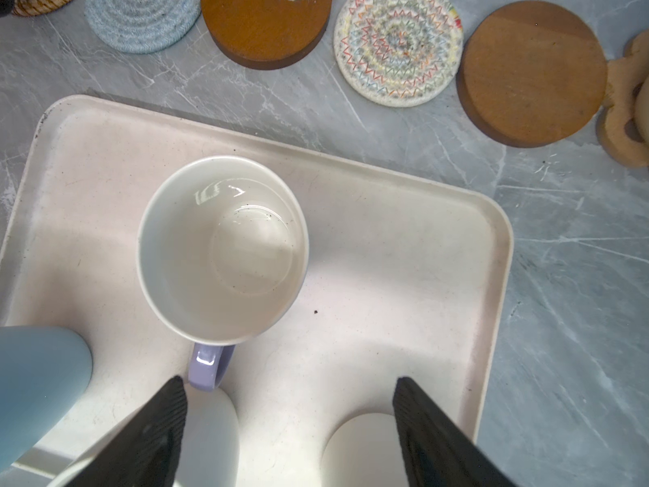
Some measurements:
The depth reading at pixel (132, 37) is 20.9 cm.
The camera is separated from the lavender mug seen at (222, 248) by 21.3 cm.
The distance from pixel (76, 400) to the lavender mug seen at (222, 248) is 15.6 cm.
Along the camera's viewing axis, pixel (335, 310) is 21.8 cm out.
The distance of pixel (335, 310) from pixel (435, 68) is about 19.8 cm.
